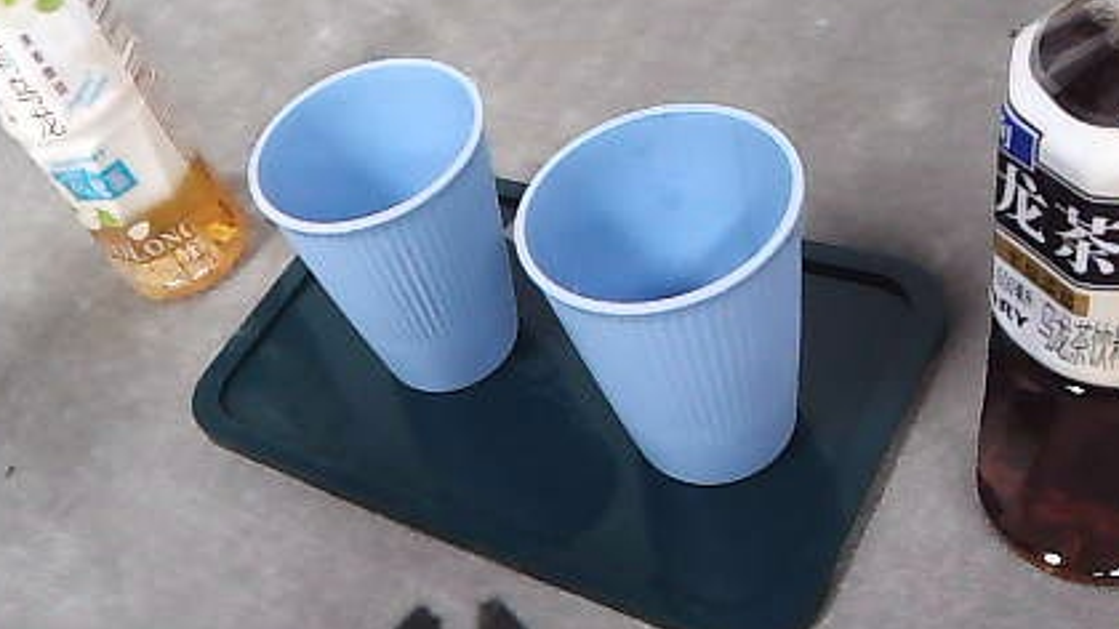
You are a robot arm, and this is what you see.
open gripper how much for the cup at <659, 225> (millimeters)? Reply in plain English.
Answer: The cup at <659, 225> measures 75 millimeters across.
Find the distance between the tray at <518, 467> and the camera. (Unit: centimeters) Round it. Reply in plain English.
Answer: Relative to the camera, the tray at <518, 467> sits at a depth of 43 centimeters.
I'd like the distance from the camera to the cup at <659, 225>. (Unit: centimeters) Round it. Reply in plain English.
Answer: Along the camera's viewing axis, the cup at <659, 225> is 40 centimeters out.
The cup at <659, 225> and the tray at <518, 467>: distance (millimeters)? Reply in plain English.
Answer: The tray at <518, 467> lies at a distance from the cup at <659, 225> of about 103 millimeters.
